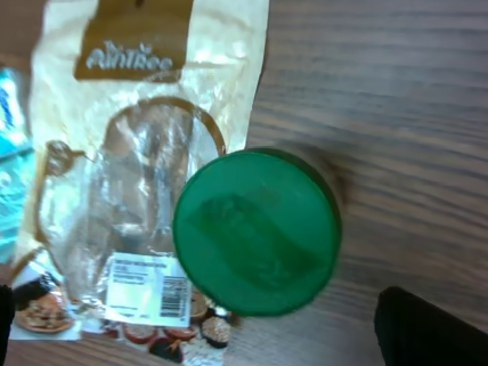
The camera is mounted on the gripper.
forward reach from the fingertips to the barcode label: 10 centimeters
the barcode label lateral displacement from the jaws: Left: 3 centimeters
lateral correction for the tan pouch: Left
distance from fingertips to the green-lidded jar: 5 centimeters
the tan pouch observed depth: 22 centimeters
